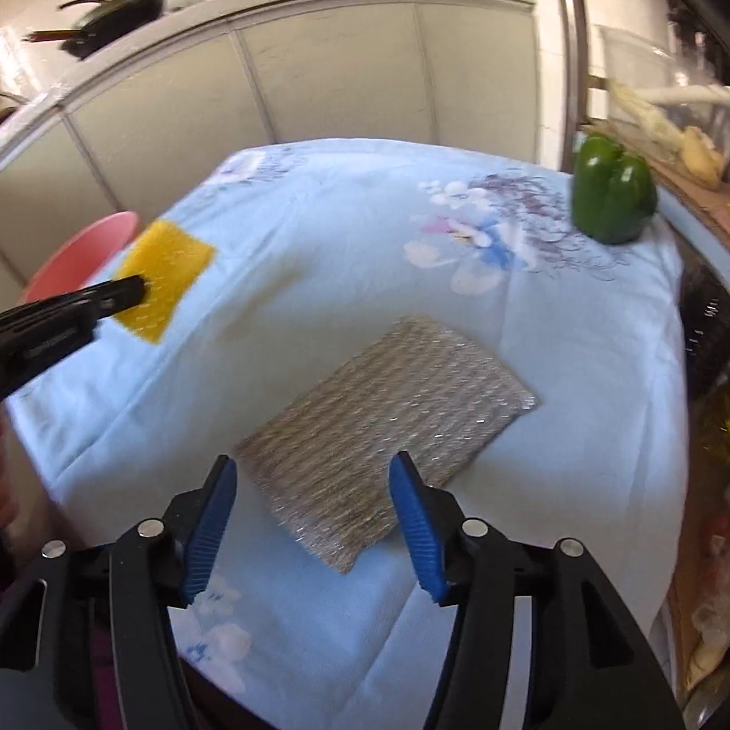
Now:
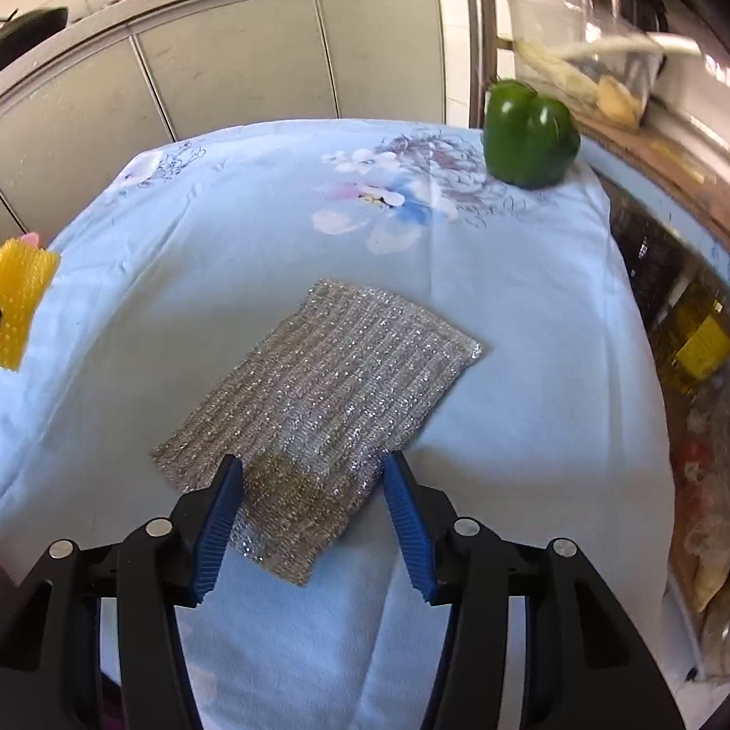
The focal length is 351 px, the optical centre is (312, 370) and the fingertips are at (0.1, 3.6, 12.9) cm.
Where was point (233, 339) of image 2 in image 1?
[320, 356]
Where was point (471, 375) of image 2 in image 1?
[521, 424]
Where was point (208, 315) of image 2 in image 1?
[300, 328]
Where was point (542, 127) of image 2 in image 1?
[623, 187]
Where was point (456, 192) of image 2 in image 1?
[539, 240]
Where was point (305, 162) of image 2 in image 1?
[402, 188]
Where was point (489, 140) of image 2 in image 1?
[575, 190]
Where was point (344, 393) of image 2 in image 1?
[410, 421]
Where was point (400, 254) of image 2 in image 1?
[480, 297]
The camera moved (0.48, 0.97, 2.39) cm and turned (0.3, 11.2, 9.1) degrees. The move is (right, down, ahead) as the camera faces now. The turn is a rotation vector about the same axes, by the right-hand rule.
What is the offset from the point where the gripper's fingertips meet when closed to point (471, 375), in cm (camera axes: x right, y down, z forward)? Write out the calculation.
Match in image 1: (521, 424)
Lens distortion: too large to triangulate
Depth by eye ~ 14.0 cm
Right of the camera ~ 6.9 cm
Down from the camera ~ 0.2 cm
From the fingertips = (right, down, depth) - fingertips = (6.9, 0.2, 14.0) - (0.1, 3.6, 12.9) = (6.8, -3.4, 1.1) cm
Is that point where the fingertips would close? no
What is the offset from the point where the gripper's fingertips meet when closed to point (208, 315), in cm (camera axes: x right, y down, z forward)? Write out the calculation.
Match in image 1: (300, 328)
Lens distortion: small
Without the rotation = (300, 328) rotated by (-0.3, -11.2, -9.1) degrees = (224, 337)
Parallax in y = 337 - 315 = 22 px
Pixels from centre = 337 - 370 = -33 px
Depth = (focal length * move down - pixels from centre * move ahead) / parallax = (351 * 0.97 - (-33) * 2.39) / 22 = (340.47 - (-78.87)) / 22 = 419.34 / 22 = 19.1 cm
Right of the camera ~ -5.9 cm
Down from the camera ~ -3.1 cm
From the fingertips = (right, down, depth) - fingertips = (-5.9, -3.1, 19.1) - (0.1, 3.6, 12.9) = (-6.0, -6.7, 6.2) cm
Is that point where the fingertips would close? no
